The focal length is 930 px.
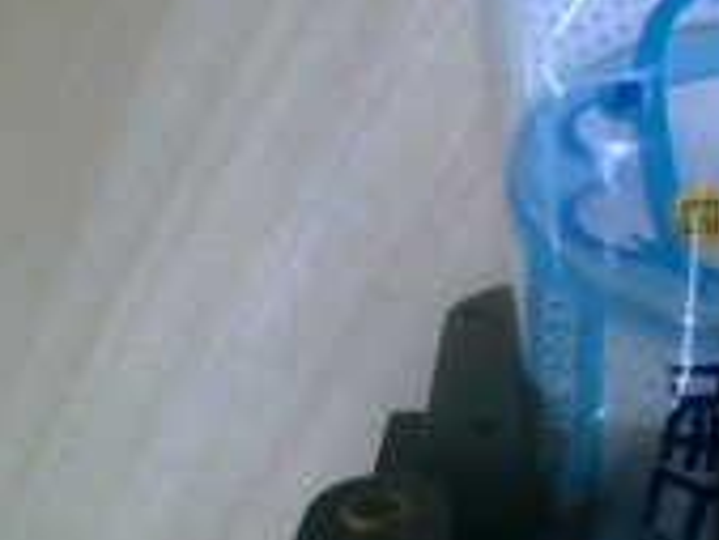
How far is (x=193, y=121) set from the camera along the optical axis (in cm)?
12.8

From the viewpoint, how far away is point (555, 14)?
8.4 cm

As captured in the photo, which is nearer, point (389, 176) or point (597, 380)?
point (597, 380)

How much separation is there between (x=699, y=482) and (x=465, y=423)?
24mm

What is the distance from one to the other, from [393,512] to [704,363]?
0.03m

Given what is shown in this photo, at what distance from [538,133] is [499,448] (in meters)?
0.03

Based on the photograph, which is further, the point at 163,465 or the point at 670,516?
the point at 163,465

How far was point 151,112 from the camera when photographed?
129 mm

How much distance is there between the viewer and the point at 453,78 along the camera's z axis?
4.81 inches

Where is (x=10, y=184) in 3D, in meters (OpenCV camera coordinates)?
(-0.045, -0.011, 0.133)

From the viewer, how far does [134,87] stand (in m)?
0.13

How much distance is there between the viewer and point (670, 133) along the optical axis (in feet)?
0.26

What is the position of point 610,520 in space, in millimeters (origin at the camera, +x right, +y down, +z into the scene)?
(24, 24, 84)

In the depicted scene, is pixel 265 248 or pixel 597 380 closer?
pixel 597 380

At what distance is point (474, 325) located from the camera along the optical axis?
9.9 cm

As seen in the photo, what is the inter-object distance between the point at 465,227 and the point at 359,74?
2.4cm

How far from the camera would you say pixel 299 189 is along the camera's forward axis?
0.13 meters

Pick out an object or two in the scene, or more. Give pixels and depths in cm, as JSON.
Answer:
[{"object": "tube", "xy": [640, 112], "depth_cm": 8.1}]
